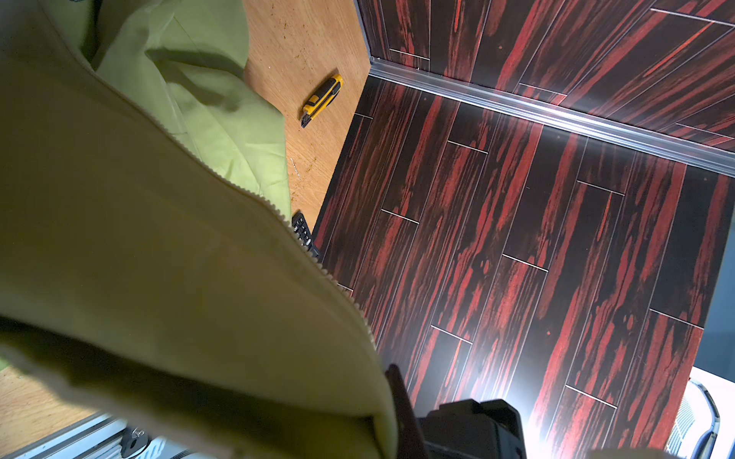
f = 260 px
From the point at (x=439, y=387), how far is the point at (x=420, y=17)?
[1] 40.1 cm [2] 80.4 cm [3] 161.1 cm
[2]
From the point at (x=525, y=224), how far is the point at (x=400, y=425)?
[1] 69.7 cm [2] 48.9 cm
[1]
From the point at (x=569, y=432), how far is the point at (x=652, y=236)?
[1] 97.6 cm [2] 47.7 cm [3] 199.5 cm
[2]
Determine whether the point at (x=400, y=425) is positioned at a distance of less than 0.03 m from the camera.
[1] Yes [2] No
[2]
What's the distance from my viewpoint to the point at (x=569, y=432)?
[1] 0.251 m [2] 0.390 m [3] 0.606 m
[3]
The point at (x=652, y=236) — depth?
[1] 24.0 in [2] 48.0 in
[1]
